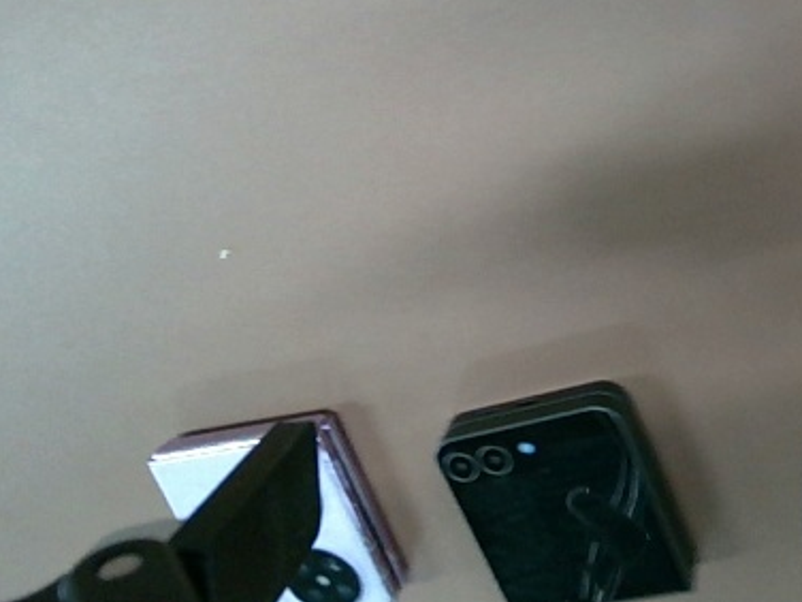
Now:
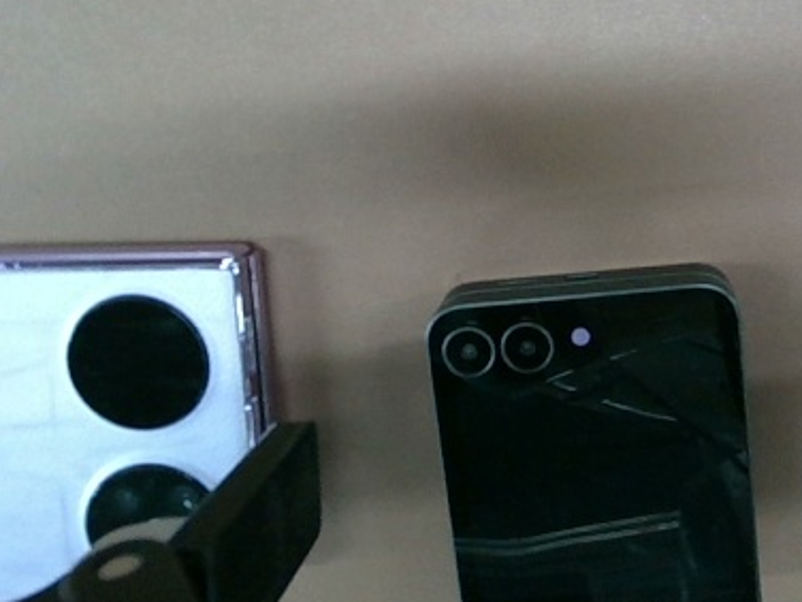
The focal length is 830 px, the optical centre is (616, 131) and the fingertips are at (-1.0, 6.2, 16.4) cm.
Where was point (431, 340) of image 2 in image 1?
[439, 462]
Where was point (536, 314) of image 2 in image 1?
[495, 440]
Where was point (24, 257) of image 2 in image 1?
[205, 441]
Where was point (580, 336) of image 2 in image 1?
[526, 448]
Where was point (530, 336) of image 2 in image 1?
[494, 453]
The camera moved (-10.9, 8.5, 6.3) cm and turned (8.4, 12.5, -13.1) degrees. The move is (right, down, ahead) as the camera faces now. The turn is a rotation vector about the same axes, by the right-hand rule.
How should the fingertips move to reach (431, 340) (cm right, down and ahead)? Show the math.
In image 1: (439, 462)
Lens distortion: small
Without the rotation = (439, 462) rotated by (-8.4, -12.5, 13.1) degrees = (116, 569)
Parallax in x = 116 − 431 = -315 px
Pixels from centre = 116 − 616 = -500 px
Depth = (focal length × move right − pixels from centre × move ahead) ÷ parallax = (830 × (-10.9) − (-500) × 6.3) ÷ (-315) = (-9047 − (-3150)) ÷ (-315) = -5897 ÷ (-315) = 18.7 cm
Right of the camera = (x − centre x) × depth ÷ focal length = (431 − 616) × 18.7 ÷ 830 = -4.2 cm
Down from the camera = (y − centre y) × depth ÷ focal length = (340 − 131) × 18.7 ÷ 830 = 4.7 cm
Offset = (right, down, depth) − fingertips = (-4.2, 4.7, 18.7) − (-1.0, 6.2, 16.4) = (-3.2, -1.5, 2.3) cm
Would the fingertips close on that exact spot? no
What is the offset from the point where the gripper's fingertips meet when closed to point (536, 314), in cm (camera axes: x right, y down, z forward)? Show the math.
In image 1: (495, 440)
Lens distortion: small
Without the rotation = (495, 440) rotated by (-8.4, -12.5, 13.1) degrees = (192, 551)
Parallax in x = 192 − 536 = -344 px
Pixels from centre = 192 − 616 = -424 px
Depth = (focal length × move right − pixels from centre × move ahead) ÷ parallax = (830 × (-10.9) − (-424) × 6.3) ÷ (-344) = (-9047 − (-2671.2)) ÷ (-344) = -6375.8 ÷ (-344) = 18.5 cm
Right of the camera = (x − centre x) × depth ÷ focal length = (536 − 616) × 18.5 ÷ 830 = -1.8 cm
Down from the camera = (y − centre y) × depth ÷ focal length = (314 − 131) × 18.5 ÷ 830 = 4.1 cm
Offset = (right, down, depth) − fingertips = (-1.8, 4.1, 18.5) − (-1.0, 6.2, 16.4) = (-0.8, -2.1, 2.1) cm
Would the fingertips close on that exact spot? no
